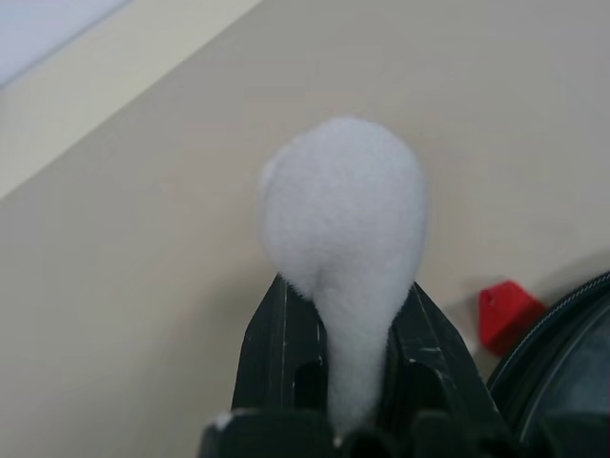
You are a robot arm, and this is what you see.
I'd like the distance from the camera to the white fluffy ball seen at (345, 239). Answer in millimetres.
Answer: Its depth is about 63mm.
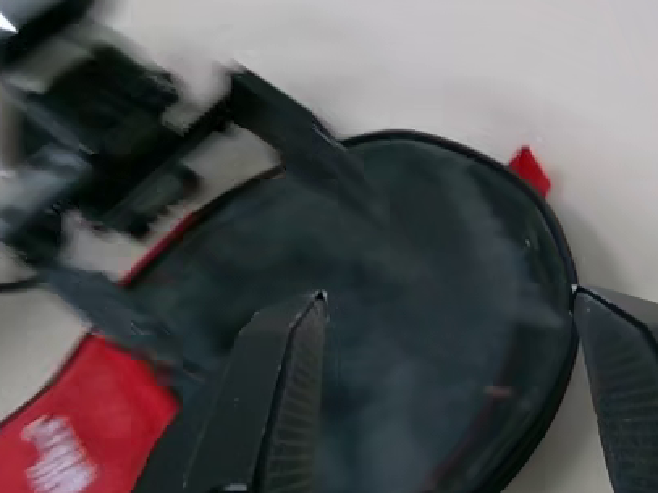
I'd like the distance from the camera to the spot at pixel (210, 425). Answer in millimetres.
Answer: Its depth is about 68mm.
